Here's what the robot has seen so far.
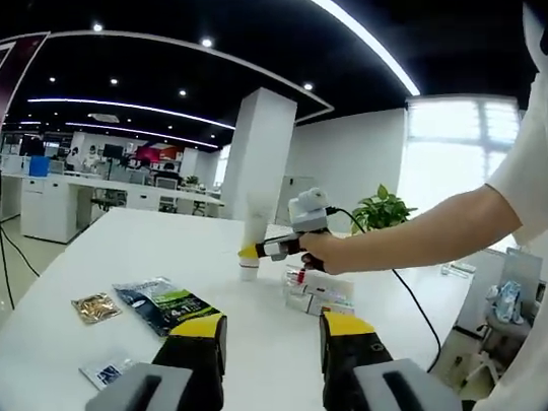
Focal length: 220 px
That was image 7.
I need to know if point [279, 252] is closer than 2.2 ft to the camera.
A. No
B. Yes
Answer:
B
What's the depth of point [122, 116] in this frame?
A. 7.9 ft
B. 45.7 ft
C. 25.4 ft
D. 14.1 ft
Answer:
D
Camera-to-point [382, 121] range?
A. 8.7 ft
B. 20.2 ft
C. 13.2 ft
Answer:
A
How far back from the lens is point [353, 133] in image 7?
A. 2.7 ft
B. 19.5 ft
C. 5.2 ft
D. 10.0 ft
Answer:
D
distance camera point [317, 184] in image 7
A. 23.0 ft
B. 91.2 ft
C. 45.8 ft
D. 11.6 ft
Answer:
D
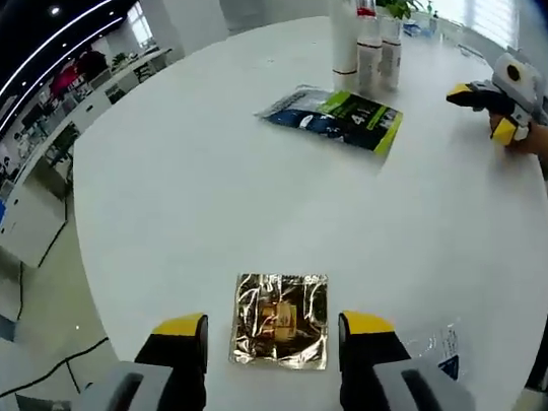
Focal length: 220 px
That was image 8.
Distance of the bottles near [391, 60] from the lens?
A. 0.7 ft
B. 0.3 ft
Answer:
A
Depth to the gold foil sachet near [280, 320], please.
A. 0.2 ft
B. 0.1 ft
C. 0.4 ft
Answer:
C
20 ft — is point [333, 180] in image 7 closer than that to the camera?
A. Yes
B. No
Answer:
A
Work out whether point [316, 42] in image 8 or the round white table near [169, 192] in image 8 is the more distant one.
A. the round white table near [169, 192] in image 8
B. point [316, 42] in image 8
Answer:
B
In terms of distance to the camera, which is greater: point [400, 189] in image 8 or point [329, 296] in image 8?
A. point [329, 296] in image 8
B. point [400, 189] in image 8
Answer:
B
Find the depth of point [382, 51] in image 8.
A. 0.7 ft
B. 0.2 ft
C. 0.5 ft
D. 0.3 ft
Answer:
A
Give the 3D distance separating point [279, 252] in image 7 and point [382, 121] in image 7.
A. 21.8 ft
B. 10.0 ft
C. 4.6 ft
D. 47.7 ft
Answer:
B
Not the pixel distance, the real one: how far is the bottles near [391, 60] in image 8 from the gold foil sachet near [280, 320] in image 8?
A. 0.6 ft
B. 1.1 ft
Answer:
B
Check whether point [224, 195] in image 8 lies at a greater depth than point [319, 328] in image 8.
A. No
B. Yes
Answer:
B
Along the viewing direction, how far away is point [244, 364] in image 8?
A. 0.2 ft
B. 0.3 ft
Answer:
B
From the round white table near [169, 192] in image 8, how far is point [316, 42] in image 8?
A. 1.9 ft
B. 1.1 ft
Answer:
A
